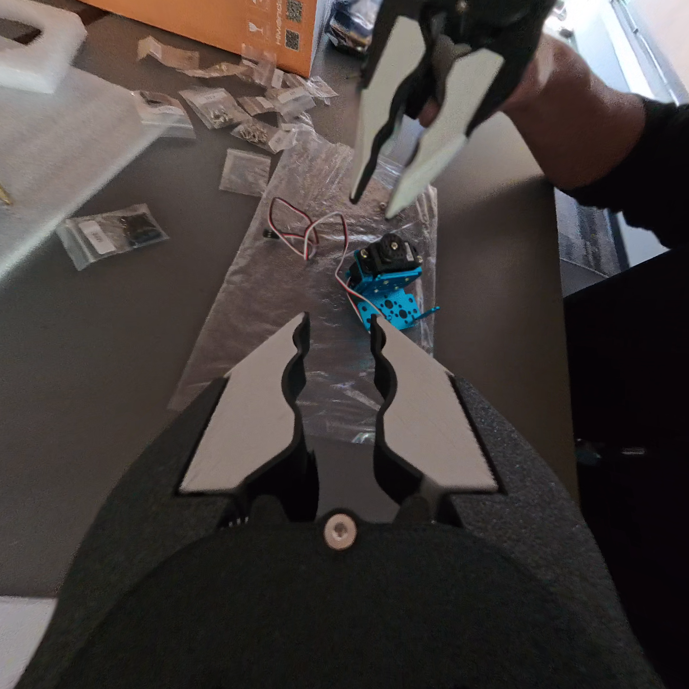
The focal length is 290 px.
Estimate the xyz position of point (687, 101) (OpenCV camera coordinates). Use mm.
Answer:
(2305, -1634, 1943)

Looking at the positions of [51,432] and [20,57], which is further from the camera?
[20,57]

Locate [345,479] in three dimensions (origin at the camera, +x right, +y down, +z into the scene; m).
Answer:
(0.001, 0.087, 0.186)

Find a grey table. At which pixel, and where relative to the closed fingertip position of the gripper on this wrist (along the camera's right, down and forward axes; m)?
(112, 335), offset (-0.150, 0.009, 0.034)

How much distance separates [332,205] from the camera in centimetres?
28.4

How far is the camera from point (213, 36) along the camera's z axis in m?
0.33

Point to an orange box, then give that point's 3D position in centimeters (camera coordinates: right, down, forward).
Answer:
(223, 26), at (-13.6, -35.9, 32.6)

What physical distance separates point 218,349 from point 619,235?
2545 mm

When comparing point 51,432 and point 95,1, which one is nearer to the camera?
point 51,432

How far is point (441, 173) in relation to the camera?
354 mm

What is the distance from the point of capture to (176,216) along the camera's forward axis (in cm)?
23.6

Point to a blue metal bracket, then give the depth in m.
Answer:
(391, 302), 0.238 m

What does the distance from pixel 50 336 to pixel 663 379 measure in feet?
1.42

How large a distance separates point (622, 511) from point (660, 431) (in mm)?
69

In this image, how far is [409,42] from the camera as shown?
17.2cm

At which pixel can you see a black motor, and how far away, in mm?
[391,253], 209 mm

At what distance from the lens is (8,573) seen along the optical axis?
0.438 feet

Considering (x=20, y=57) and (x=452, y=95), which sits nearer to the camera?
(x=452, y=95)

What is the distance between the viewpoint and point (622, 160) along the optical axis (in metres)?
0.31

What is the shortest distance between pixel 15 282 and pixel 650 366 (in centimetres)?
46.6

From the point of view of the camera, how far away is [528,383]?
0.26 metres

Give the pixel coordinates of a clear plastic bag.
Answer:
(298,231)
